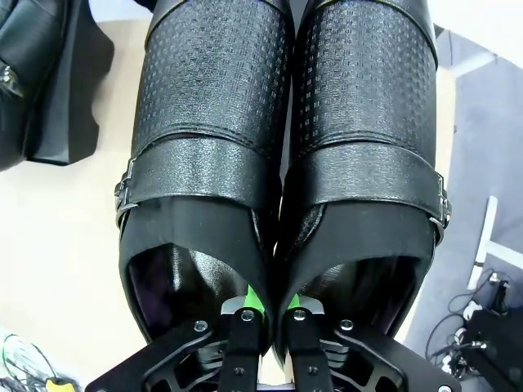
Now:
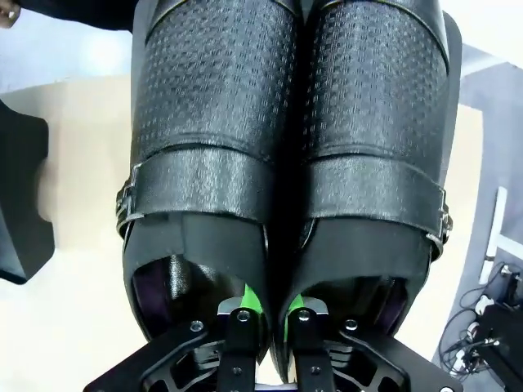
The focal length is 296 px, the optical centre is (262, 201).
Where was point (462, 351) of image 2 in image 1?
[448, 356]
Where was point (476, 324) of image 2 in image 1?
[464, 330]
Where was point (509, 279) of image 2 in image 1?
[497, 287]
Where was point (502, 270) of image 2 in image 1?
[491, 278]
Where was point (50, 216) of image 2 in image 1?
[99, 121]
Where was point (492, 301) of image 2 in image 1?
[480, 307]
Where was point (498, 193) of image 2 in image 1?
[488, 203]
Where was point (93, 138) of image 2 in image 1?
hidden
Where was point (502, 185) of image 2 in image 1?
[494, 195]
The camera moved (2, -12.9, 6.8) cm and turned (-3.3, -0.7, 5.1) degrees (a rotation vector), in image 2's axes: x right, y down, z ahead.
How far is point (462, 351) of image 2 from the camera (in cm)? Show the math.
Match in image 1: (448, 356)
Lens distortion: too large to triangulate
Depth by eye ≈ 119.7 cm
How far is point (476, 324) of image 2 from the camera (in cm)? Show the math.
Match in image 1: (464, 330)
Lens distortion: too large to triangulate
Depth by eye ≈ 114.8 cm
